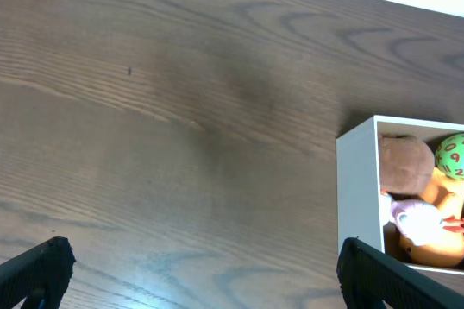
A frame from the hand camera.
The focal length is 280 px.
- the green ball @ (x=454, y=154) less than 0.18 m from the end effector fingertips
(Y/N)
= N
- the orange toy @ (x=442, y=253) less than 0.2 m from the end effector fingertips
(Y/N)
= N
